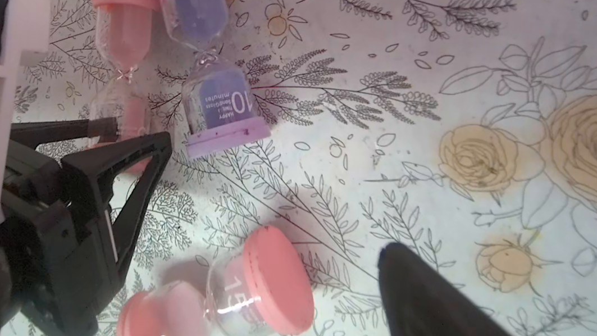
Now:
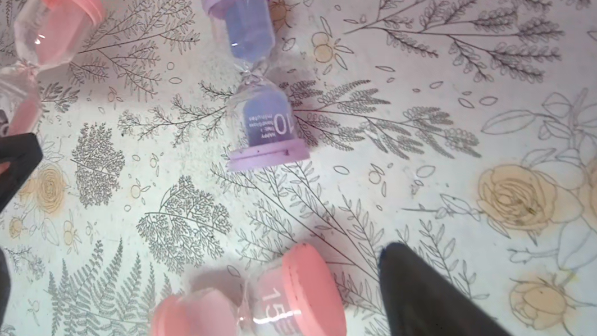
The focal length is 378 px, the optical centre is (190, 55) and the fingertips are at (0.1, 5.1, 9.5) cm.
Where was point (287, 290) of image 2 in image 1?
[247, 278]
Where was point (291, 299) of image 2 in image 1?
[251, 286]
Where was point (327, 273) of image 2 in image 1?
[294, 254]
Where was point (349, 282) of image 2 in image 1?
[316, 261]
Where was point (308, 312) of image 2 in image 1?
[268, 298]
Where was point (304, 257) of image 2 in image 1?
[266, 240]
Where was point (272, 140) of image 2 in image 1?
[230, 120]
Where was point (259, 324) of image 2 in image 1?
[223, 314]
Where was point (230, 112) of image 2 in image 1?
[188, 96]
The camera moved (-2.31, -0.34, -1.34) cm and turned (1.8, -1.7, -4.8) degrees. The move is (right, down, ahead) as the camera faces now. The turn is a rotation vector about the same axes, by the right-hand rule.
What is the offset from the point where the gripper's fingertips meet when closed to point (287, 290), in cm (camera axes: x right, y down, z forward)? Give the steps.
In image 1: (247, 278)
Lens distortion: small
With the camera's turn undone = (247, 278) rotated by (-1.8, 1.7, 4.8) degrees = (240, 300)
Parallax in x = 240 - 287 = -47 px
Pixels from centre = 240 - 190 = 50 px
Depth = (focal length * move right - pixels from centre * move ahead) / parallax = (378 * (-2.31) - 50 * (-1.34)) / (-47) = (-873.18 - (-67)) / (-47) = -806.18 / (-47) = 17.2 cm
Right of the camera: about 4.4 cm
Down from the camera: about 10.0 cm
From the fingertips = (right, down, depth) - fingertips = (4.4, 10.0, 17.2) - (0.1, 5.1, 9.5) = (4.3, 4.9, 7.7) cm
If I closed now, would that point be between the fingertips? no
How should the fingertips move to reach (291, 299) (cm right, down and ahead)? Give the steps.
In image 1: (251, 286)
Lens distortion: small
With the camera's turn undone = (251, 286) rotated by (-1.8, 1.7, 4.8) degrees = (243, 309)
Parallax in x = 243 - 291 = -48 px
Pixels from centre = 243 - 190 = 53 px
Depth = (focal length * move right - pixels from centre * move ahead) / parallax = (378 * (-2.31) - 53 * (-1.34)) / (-48) = (-873.18 - (-71.02)) / (-48) = -802.16 / (-48) = 16.7 cm
Right of the camera: about 4.5 cm
Down from the camera: about 10.1 cm
From the fingertips = (right, down, depth) - fingertips = (4.5, 10.1, 16.7) - (0.1, 5.1, 9.5) = (4.4, 5.0, 7.2) cm
If I closed now, would that point be between the fingertips? no
